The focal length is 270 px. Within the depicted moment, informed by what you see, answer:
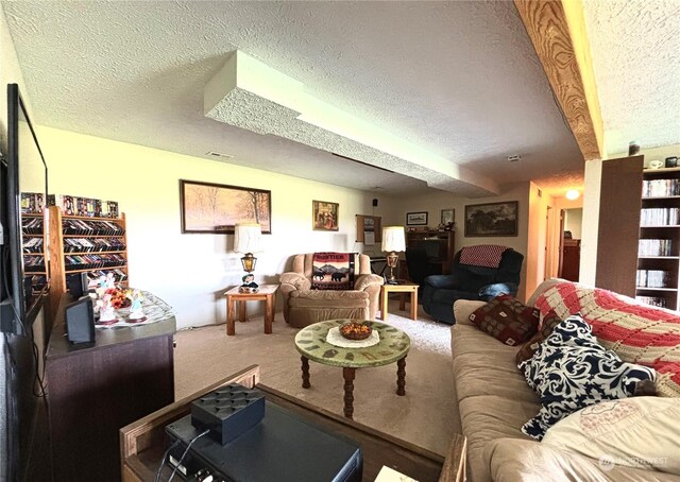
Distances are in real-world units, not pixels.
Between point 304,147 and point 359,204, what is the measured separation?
2591mm

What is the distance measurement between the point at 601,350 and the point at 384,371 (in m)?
1.47

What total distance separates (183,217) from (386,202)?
3899 millimetres

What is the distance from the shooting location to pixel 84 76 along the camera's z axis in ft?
5.24

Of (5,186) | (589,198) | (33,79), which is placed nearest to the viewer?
(5,186)

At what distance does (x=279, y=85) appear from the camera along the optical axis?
158cm

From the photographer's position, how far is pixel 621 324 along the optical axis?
1.29 metres

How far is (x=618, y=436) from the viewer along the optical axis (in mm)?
729

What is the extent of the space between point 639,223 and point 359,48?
2.97 metres

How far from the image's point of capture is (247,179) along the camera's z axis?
3689 mm

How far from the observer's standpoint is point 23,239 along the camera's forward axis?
47.7 inches

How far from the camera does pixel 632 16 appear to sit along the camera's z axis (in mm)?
1164

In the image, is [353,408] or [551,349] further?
[353,408]

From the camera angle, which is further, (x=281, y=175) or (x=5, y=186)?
(x=281, y=175)

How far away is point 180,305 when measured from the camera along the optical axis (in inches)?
124

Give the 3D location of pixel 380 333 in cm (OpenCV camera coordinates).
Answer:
(30, 69, 202)

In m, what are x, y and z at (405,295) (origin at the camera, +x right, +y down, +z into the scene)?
(1.05, 0.88, 4.39)

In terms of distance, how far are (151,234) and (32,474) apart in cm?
212

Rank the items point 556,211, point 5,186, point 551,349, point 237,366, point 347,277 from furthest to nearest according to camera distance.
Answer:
point 556,211, point 347,277, point 237,366, point 551,349, point 5,186

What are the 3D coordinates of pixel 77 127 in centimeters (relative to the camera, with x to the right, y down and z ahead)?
(-228, -98, 236)

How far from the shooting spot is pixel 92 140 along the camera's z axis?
2.57 meters

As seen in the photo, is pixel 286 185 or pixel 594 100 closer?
pixel 594 100

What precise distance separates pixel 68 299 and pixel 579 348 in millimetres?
2817
